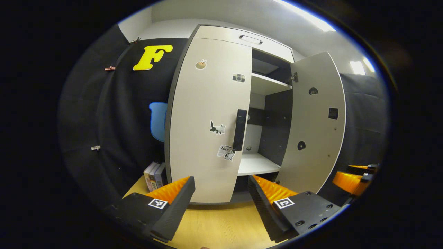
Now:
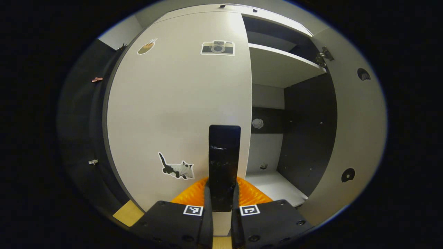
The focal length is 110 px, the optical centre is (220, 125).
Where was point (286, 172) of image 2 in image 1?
[264, 152]
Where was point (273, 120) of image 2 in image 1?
[257, 116]
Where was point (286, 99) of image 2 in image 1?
[265, 102]
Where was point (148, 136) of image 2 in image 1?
[205, 112]
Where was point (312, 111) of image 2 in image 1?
[281, 111]
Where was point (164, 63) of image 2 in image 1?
[215, 80]
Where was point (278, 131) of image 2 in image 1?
[260, 124]
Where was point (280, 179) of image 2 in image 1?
[261, 157]
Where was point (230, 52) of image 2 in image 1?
[243, 81]
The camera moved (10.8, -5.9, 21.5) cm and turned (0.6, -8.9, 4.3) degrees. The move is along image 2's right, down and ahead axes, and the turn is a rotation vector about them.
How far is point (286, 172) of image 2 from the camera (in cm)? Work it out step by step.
Match in image 1: (264, 152)
Lens distortion: too large to triangulate
Depth by eye ≈ 38.1 cm
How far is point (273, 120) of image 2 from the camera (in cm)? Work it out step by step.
Match in image 1: (257, 116)
Lens distortion: small
Without the rotation = (257, 116) rotated by (-0.6, 8.9, -4.3) degrees = (276, 113)
Parallax in y = 113 − 120 = -7 px, too small to triangulate
Depth by eye ≈ 44.5 cm
